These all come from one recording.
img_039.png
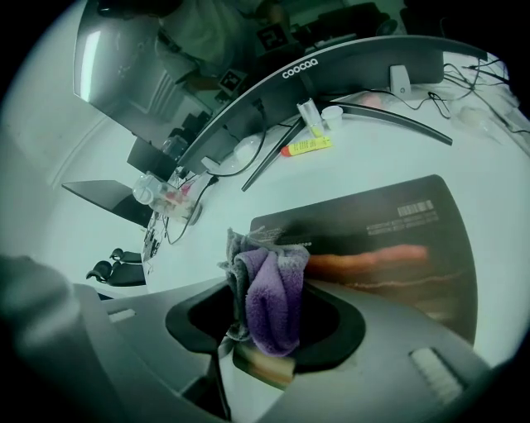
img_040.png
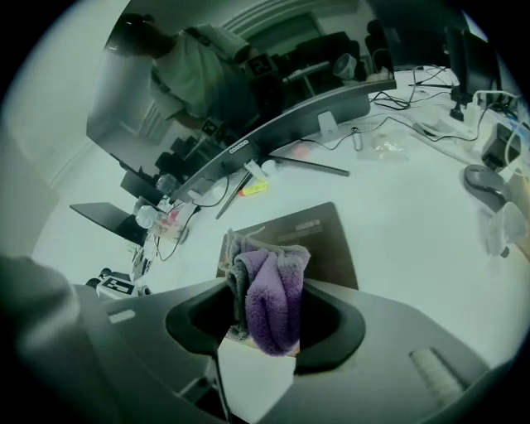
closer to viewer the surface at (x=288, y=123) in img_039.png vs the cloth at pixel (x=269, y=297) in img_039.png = The cloth at pixel (x=269, y=297) in img_039.png.
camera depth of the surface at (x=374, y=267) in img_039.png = 0.078 metres.
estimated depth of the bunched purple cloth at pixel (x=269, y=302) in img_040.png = 0.068 metres.
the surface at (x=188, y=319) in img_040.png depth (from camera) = 0.043 metres.
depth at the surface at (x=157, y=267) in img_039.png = 0.435 metres.
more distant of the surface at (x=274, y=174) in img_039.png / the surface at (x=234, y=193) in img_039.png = The surface at (x=234, y=193) in img_039.png.
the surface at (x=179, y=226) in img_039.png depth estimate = 0.415 metres.
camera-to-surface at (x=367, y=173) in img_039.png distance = 0.112 metres.
